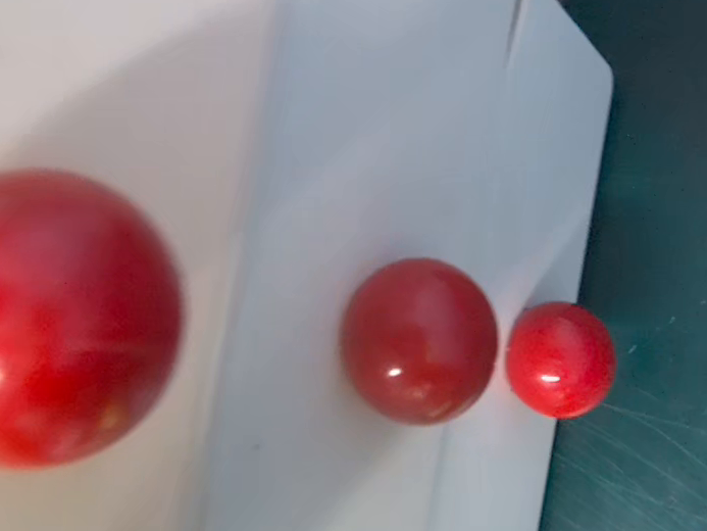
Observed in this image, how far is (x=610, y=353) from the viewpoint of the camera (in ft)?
0.624

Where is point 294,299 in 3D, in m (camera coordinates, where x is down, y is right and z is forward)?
(0.006, -0.010, 0.126)

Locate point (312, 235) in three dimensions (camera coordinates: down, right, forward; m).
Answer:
(-0.005, -0.007, 0.128)

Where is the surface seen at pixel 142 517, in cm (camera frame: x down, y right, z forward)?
(3.6, -3.2, 10.7)

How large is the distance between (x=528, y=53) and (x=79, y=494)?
14.8cm

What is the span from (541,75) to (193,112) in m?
0.118

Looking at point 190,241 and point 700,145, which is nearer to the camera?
point 190,241

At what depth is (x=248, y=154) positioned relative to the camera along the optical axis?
11.5 cm

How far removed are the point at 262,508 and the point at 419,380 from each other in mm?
36

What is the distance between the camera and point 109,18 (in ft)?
0.310

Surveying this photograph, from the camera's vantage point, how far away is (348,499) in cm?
14.3

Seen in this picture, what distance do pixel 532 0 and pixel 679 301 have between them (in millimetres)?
100

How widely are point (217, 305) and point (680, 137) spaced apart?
17.5 cm

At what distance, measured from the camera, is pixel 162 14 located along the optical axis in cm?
10.1

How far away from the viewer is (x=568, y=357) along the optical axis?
0.601 feet

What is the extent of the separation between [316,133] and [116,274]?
0.187 ft

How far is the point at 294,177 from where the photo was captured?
0.123 meters

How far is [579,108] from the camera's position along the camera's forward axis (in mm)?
215

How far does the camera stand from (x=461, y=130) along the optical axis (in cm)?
16.2
